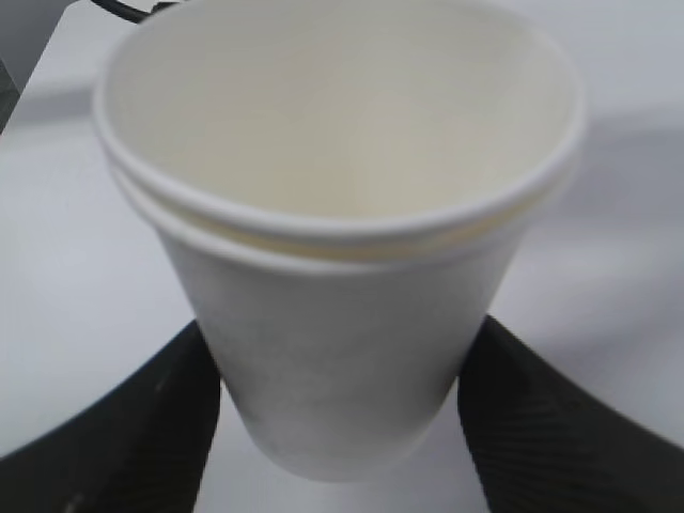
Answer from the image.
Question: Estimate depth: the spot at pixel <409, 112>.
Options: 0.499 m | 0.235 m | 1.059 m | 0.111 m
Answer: 0.111 m

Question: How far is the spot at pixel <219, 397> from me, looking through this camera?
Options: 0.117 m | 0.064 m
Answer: 0.117 m

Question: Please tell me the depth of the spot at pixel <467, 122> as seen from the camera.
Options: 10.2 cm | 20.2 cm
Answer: 10.2 cm

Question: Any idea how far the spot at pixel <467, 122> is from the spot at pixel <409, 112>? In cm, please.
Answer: 1.4 cm

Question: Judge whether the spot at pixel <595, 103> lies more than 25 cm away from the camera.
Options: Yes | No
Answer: Yes

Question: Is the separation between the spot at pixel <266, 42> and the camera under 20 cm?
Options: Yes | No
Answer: Yes

